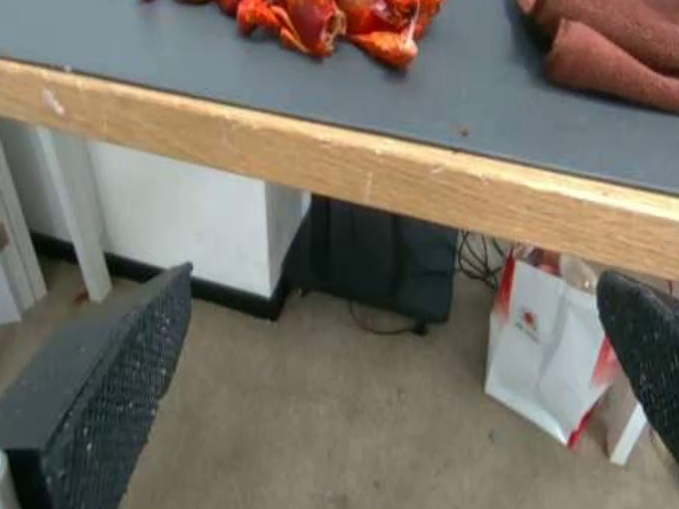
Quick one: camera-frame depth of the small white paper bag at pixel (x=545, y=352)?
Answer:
That's 0.985 meters.
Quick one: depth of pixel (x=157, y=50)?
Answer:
That's 0.258 meters.
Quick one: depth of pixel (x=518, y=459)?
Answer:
That's 0.999 meters.
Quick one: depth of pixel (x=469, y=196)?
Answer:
That's 0.202 meters.
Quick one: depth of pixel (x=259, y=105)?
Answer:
That's 0.221 meters.
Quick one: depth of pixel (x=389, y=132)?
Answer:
That's 0.210 meters.
